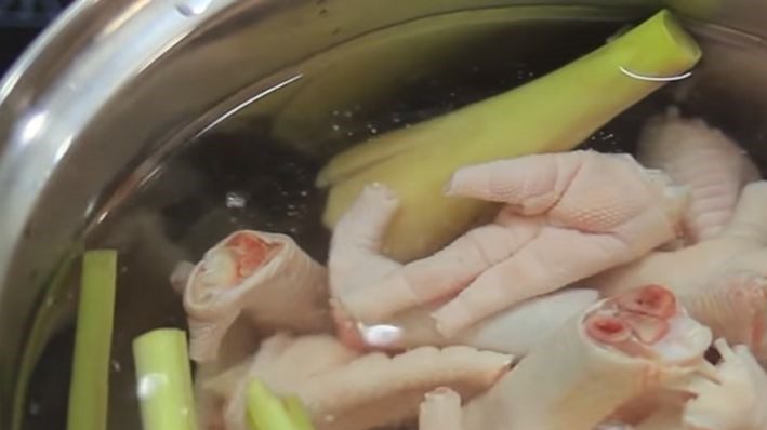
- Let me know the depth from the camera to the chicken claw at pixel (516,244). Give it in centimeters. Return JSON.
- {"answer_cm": 47.5}
